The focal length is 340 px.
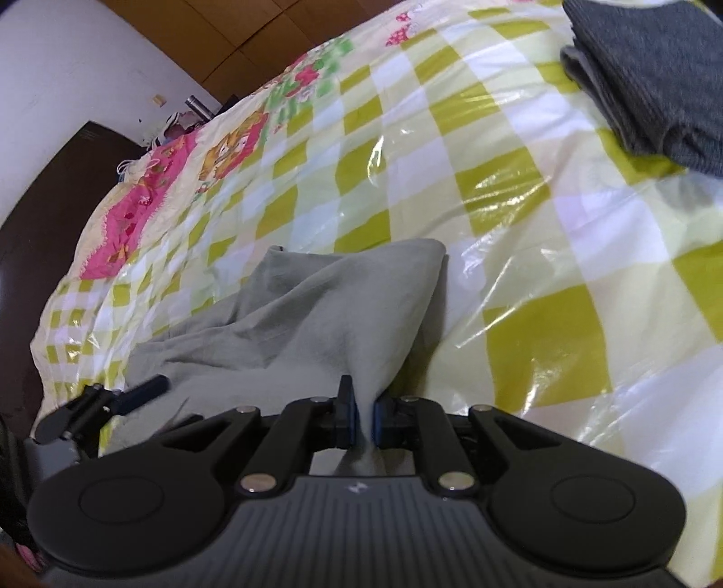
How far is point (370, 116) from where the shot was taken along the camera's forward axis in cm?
35.2

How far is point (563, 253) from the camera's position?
0.499ft

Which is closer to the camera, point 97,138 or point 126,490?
point 126,490

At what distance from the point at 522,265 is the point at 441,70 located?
266 mm

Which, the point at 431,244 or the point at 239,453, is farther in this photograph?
the point at 431,244

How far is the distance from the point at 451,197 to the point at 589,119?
0.127 metres

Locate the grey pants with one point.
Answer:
(316, 317)

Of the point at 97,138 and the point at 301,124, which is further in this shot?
the point at 97,138

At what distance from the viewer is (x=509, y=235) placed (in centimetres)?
18.1

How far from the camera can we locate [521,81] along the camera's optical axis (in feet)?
0.728

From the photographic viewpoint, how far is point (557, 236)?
0.160m

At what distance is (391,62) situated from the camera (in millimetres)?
378

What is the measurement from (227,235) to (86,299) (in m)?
0.722

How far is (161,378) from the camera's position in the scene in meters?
0.229

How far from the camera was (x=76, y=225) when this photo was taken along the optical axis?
1.013 meters

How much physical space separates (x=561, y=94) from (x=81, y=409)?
1.517 feet

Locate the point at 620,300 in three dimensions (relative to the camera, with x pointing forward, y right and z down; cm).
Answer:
(12.1, 12.1, -0.3)

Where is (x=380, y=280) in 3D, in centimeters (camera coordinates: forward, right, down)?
(16.3, 1.1, -1.3)
